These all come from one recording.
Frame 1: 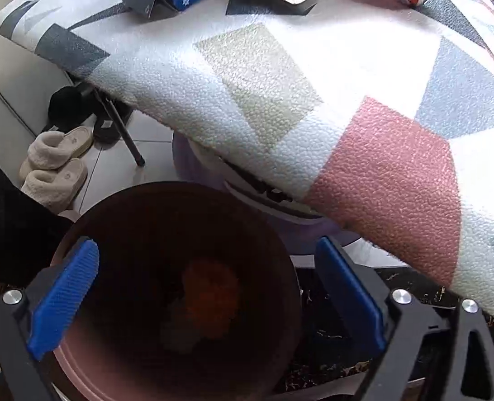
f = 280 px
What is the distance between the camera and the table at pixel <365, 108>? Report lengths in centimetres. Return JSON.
{"result_cm": 12.8}

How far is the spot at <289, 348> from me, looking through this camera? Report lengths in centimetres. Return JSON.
{"result_cm": 22.3}

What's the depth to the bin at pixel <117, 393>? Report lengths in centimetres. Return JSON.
{"result_cm": 21.5}

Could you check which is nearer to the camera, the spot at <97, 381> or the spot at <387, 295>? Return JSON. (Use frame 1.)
{"result": "spot at <387, 295>"}

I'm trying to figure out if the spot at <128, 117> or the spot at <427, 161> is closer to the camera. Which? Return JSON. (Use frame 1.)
{"result": "spot at <427, 161>"}

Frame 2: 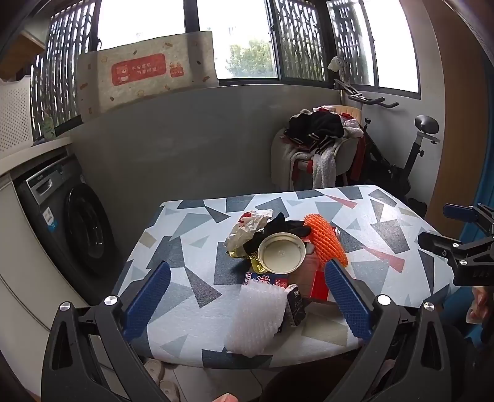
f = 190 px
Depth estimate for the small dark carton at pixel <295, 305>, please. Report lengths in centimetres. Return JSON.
{"result_cm": 26.9}

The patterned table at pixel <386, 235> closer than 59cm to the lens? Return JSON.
{"result": true}

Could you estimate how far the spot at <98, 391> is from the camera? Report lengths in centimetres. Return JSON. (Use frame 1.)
{"result_cm": 20.0}

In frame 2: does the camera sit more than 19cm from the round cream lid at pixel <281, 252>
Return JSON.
{"result": true}

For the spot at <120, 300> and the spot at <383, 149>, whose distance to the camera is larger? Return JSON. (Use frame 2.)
{"result": "spot at <383, 149>"}

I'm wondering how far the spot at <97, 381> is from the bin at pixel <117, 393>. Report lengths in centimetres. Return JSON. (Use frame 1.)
{"result_cm": 2.4}

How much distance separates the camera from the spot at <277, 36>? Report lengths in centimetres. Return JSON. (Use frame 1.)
{"result_cm": 15.3}

